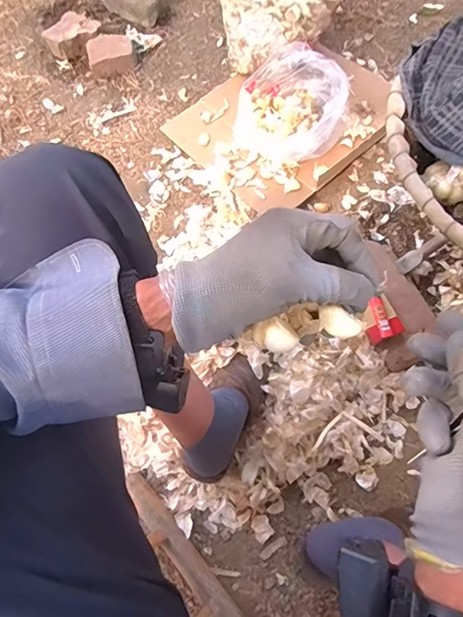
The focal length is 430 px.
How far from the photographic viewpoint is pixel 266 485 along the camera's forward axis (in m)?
0.696

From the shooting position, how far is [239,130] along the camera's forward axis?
981 mm

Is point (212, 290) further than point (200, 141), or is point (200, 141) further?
point (200, 141)

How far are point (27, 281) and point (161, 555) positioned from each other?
54.7 centimetres

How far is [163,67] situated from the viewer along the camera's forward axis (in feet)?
3.692

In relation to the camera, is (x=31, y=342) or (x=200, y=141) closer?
(x=31, y=342)

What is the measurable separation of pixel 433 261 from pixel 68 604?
0.845 m

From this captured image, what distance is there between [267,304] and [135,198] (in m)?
0.758

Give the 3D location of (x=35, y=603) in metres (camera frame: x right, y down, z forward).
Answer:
(-0.139, 0.209, 0.307)

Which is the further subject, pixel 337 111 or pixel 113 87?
pixel 113 87

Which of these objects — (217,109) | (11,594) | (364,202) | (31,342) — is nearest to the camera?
(31,342)

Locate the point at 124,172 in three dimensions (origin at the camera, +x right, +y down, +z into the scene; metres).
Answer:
(-0.246, -0.314, 0.998)

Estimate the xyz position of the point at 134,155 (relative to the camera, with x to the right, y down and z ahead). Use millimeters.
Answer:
(-228, -358, 1018)

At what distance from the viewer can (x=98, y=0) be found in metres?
1.241

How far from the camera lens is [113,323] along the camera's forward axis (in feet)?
0.904

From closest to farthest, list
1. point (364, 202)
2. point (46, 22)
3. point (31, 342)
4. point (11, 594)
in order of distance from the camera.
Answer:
point (31, 342)
point (11, 594)
point (364, 202)
point (46, 22)

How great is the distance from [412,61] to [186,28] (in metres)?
0.840

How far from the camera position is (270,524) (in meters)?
0.692

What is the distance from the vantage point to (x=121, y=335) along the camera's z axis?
10.88 inches

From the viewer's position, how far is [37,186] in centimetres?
33.1

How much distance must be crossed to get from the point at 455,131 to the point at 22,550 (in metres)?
0.601

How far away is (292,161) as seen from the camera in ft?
3.133

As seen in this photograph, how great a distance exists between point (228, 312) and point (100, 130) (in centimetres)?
94.6
